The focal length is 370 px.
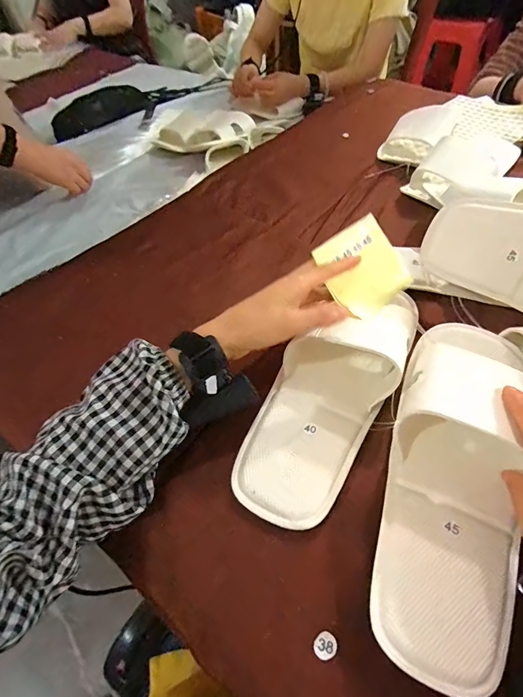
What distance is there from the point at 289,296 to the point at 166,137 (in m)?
0.794

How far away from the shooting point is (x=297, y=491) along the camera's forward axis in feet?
1.006

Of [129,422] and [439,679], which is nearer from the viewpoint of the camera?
[439,679]

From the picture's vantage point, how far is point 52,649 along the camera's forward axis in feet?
2.762

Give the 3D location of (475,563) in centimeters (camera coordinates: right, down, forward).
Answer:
(14.9, 15.0, 26.1)

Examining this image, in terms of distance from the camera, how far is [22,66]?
1.244 m

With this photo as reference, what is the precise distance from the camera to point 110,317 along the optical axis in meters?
0.676

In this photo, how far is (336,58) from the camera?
1049 millimetres

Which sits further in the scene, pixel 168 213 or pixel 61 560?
pixel 168 213

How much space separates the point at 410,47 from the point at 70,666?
1.916m

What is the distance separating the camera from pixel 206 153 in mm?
830

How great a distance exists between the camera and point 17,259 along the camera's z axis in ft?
2.321

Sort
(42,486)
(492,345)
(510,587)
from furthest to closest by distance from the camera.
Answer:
(492,345) > (42,486) > (510,587)

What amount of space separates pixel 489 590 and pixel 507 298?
26.2 cm

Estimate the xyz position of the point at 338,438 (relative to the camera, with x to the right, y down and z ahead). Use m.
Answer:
(0.068, 0.080, 0.333)

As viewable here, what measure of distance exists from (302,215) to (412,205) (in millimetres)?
165

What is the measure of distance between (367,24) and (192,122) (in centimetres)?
54.4

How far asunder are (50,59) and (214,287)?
5.244 feet

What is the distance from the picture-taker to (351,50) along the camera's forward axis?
1026 mm

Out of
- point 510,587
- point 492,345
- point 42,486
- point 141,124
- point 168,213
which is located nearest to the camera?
point 510,587

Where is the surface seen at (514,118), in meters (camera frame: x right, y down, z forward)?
(0.452, -0.411, 0.669)

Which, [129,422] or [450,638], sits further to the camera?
[129,422]

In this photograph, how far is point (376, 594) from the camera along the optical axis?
25.1 cm
